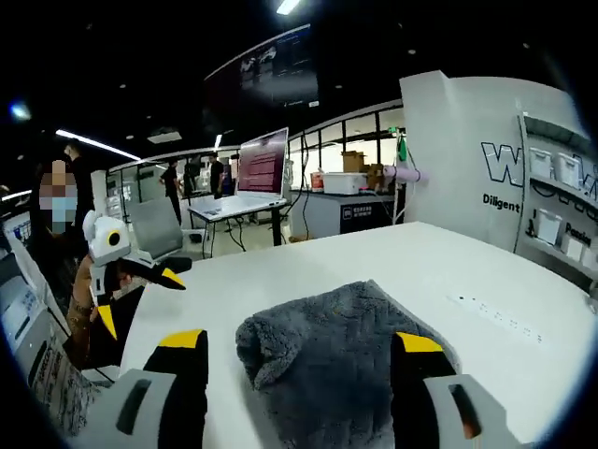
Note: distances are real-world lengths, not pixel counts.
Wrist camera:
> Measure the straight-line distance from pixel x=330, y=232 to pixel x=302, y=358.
219 centimetres
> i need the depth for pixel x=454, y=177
172 centimetres
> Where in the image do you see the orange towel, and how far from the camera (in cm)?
not in view
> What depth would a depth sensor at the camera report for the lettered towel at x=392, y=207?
not in view
